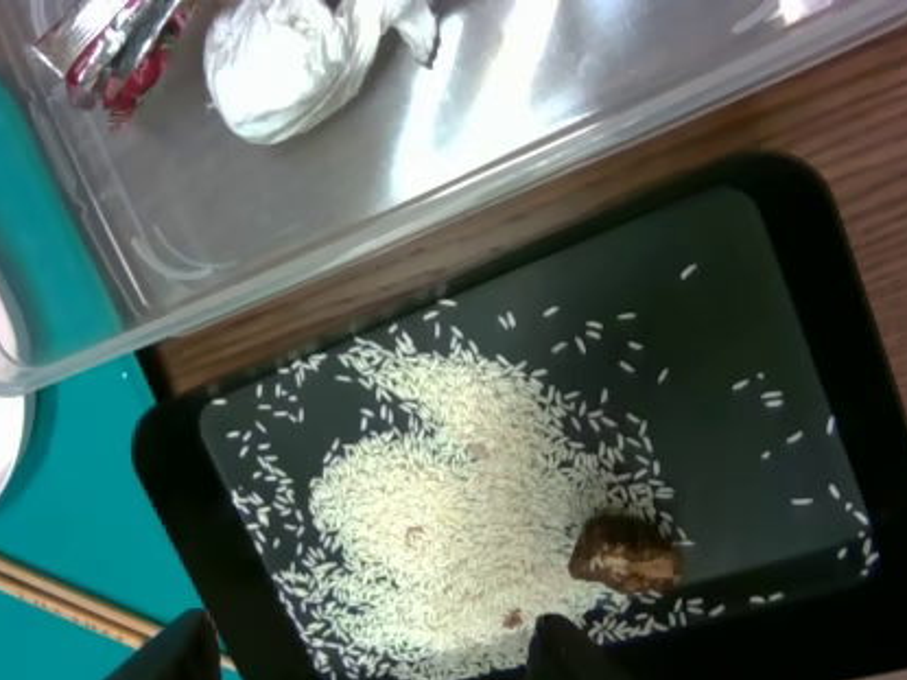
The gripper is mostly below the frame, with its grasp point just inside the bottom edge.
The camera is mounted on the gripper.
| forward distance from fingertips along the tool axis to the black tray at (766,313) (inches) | 7 |
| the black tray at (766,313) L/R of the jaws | right |
